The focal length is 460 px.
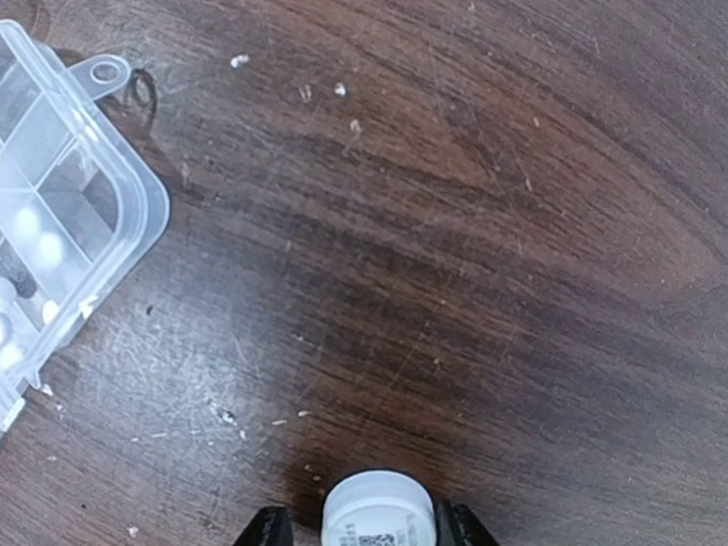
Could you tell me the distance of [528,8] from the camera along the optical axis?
3.23 inches

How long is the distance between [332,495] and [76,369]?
67 millimetres

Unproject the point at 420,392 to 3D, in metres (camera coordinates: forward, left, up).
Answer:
(0.094, -0.012, -0.025)

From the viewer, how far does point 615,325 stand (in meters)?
0.092

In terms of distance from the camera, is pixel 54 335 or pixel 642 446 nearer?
pixel 54 335

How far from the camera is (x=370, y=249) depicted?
8.9 cm

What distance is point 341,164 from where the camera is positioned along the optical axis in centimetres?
8.7

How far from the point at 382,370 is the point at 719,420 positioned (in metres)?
0.098

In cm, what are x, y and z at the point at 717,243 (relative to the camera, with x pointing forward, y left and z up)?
(9.0, -8.7, 0.8)

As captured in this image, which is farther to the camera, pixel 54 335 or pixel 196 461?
pixel 196 461

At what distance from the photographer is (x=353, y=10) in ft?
0.269

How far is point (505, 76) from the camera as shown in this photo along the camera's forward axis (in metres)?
0.084

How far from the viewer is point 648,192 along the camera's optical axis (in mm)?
88

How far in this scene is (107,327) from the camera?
0.091m

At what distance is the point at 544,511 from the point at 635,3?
0.125 m

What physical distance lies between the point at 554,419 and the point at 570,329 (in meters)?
0.022

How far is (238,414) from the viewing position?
0.308ft

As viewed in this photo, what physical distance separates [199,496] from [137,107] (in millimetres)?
91

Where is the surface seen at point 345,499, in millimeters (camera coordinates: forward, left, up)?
(88, 4, -47)

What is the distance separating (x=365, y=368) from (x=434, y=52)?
6.6 centimetres
